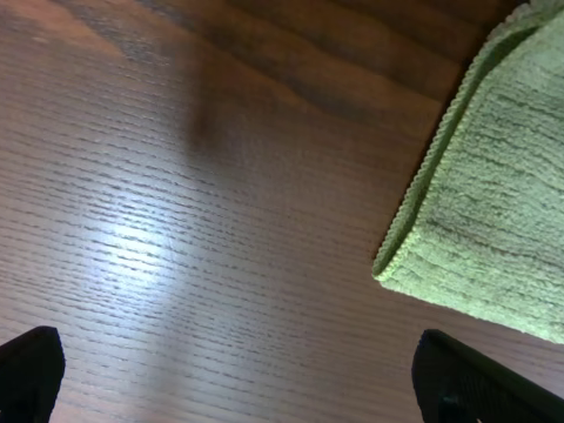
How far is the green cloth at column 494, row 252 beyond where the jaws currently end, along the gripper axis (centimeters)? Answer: approx. 5.9 cm
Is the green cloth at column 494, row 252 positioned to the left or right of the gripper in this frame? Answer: right
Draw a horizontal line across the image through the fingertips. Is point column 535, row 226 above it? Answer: yes
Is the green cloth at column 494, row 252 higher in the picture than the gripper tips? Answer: yes
